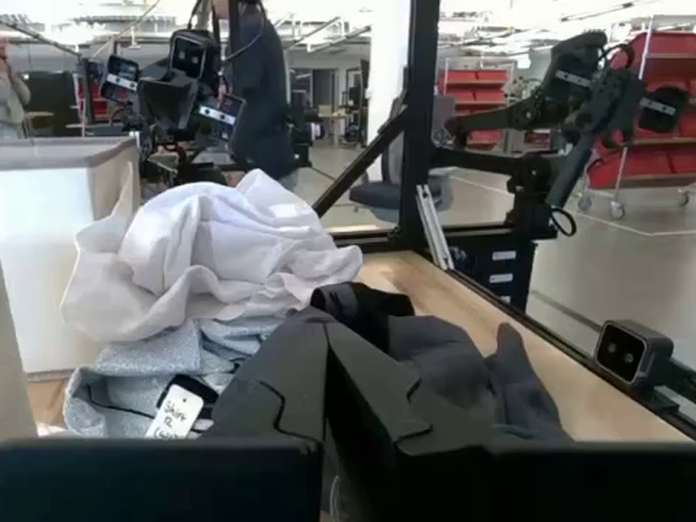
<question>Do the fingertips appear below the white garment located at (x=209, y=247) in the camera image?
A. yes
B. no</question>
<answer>A.</answer>
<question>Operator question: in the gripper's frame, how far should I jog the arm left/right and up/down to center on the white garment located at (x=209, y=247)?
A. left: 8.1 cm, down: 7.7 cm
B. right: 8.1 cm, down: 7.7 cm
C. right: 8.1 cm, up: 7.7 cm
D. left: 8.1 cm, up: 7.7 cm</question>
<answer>A.</answer>
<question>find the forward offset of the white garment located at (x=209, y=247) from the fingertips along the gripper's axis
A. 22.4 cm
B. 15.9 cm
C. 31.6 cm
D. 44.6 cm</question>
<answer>C.</answer>
